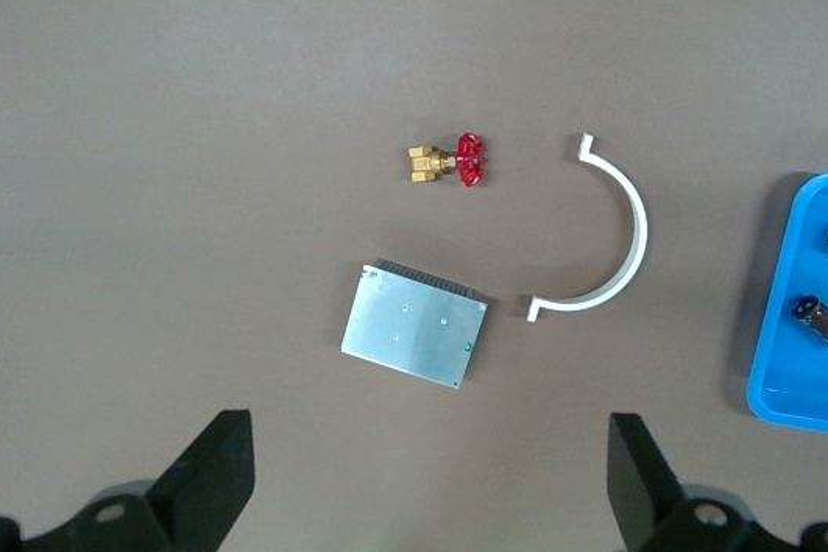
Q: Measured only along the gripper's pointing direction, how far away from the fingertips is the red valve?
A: approximately 0.421 m
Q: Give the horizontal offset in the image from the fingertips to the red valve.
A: 0.013 m right
